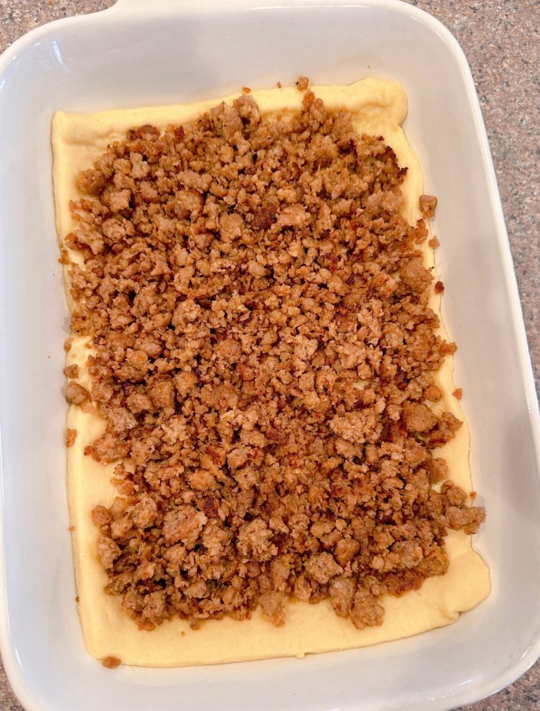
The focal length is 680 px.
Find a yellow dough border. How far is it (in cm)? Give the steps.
Position in the image: (99, 489)
Edges: (218, 100), (266, 655)
Apparent size = √((266 - 218)² + (655 - 100)²) = 557 px
Real size ≈ 28.0 cm
Depth = focal length · real size / apparent size = 680 · 28.0 / 557 = 34.2 cm
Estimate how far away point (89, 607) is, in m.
0.331
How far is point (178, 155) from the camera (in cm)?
36.9
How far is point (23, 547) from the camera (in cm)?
32.0
